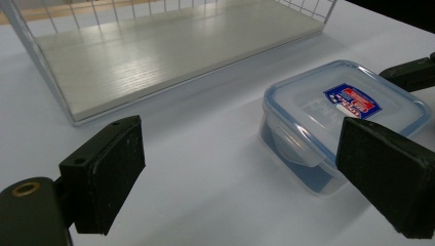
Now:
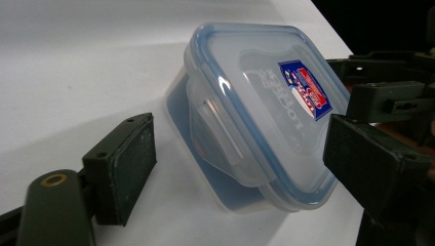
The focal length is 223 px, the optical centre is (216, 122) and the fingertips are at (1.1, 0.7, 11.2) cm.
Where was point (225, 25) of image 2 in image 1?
[282, 82]
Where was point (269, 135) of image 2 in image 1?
[318, 135]
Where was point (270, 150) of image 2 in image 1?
[319, 142]
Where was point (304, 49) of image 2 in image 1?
[350, 73]
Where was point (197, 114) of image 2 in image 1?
[276, 135]
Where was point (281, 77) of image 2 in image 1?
[326, 100]
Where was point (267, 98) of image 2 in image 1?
[316, 116]
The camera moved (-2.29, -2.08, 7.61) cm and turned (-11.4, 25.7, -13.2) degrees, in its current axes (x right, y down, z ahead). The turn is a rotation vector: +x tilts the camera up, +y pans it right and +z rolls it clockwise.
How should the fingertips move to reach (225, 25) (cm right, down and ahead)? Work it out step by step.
Same point in image 1: (282, 82)
Lens distortion: small
Without the rotation = (282, 82) rotated by (11.4, -25.7, 13.2) degrees = (194, 41)
Parallax in x = 194 - 225 = -31 px
Pixels from centre = 194 - 216 = -22 px
Depth = (focal length × move right - pixels from centre × move ahead) / parallax = (223 × (-2.29) - (-22) × 7.61) / (-31) = (-510.67 - (-167.42)) / (-31) = -343.25 / (-31) = 11.1 cm
Right of the camera = (x - centre x) × depth / focal length = (225 - 216) × 11.1 / 223 = 0.4 cm
Down from the camera = (y - centre y) × depth / focal length = (25 - 122) × 11.1 / 223 = -4.8 cm
From the fingertips = (right, down, depth) - fingertips = (0.4, -4.8, 11.1) - (1.1, 0.7, 11.2) = (-0.7, -5.5, -0.1) cm
Between the fingers? no
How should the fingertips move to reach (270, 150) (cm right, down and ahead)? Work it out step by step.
Same point in image 1: (319, 142)
Lens distortion: small
Without the rotation = (319, 142) rotated by (11.4, -25.7, 13.2) degrees = (211, 107)
Parallax in x = 211 - 270 = -59 px
Pixels from centre = 211 - 216 = -5 px
Depth = (focal length × move right - pixels from centre × move ahead) / parallax = (223 × (-2.29) - (-5) × 7.61) / (-59) = (-510.67 - (-38.05)) / (-59) = -472.62 / (-59) = 8.0 cm
Right of the camera = (x - centre x) × depth / focal length = (270 - 216) × 8.0 / 223 = 1.9 cm
Down from the camera = (y - centre y) × depth / focal length = (150 - 122) × 8.0 / 223 = 1.0 cm
From the fingertips = (right, down, depth) - fingertips = (1.9, 1.0, 8.0) - (1.1, 0.7, 11.2) = (0.8, 0.3, -3.2) cm
Between the fingers? maybe
